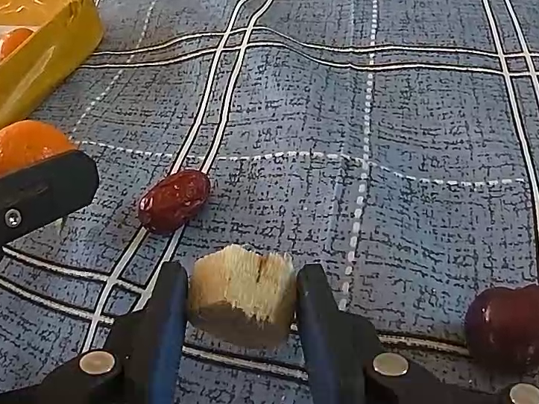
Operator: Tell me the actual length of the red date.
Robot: 1.3 inches.
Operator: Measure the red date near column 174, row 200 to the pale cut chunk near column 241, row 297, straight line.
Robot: I'd say 2.9 inches.
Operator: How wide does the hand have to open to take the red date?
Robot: Close to 0.8 inches.
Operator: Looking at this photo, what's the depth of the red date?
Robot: The red date sits about 6.8 inches away.
